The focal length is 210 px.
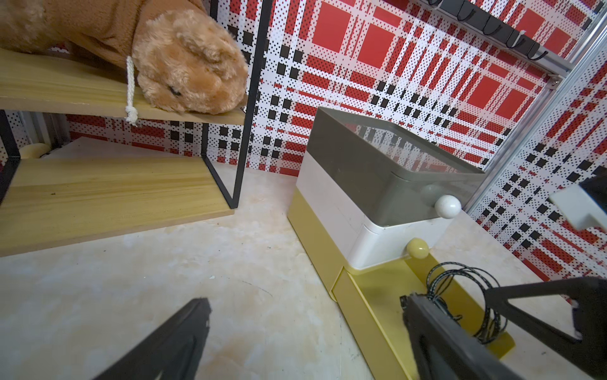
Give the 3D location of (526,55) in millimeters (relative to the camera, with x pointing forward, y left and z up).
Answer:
(521, -539, 303)

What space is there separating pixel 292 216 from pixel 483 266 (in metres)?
0.484

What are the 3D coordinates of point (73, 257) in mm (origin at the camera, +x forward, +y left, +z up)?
(263, 288, -81)

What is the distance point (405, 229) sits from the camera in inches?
10.88

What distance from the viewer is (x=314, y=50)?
47.9 centimetres

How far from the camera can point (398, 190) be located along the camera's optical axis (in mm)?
224

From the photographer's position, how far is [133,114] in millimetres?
230

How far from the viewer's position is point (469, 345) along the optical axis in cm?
6.5

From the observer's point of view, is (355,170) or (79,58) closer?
(355,170)

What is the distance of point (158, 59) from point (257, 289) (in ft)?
0.926

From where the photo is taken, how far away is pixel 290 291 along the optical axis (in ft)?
1.030

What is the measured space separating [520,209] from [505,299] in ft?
2.168

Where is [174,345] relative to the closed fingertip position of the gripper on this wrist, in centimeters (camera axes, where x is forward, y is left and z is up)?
(-1.9, 4.8, -0.2)

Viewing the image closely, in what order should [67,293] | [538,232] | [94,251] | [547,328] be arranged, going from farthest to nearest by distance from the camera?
[538,232]
[94,251]
[67,293]
[547,328]

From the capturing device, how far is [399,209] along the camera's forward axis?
0.799 ft

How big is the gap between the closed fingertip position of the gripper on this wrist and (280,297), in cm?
23.1

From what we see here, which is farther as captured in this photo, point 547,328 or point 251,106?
point 251,106

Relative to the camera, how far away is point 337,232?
30.4 centimetres

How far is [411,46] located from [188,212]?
59.1 cm

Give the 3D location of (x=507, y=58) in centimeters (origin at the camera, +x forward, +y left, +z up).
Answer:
(55.9, -52.6, 31.7)

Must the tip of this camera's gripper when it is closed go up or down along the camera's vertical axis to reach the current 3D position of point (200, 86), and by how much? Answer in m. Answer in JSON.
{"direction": "up", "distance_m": 0.154}

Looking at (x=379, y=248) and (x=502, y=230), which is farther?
(x=502, y=230)

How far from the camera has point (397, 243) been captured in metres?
0.290

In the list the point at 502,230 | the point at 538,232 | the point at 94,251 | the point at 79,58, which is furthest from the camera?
the point at 502,230

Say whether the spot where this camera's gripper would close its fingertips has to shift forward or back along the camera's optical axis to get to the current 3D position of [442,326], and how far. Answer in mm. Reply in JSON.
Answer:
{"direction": "back", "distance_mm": 23}

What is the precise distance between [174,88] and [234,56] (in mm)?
78

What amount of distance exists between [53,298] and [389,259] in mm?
399
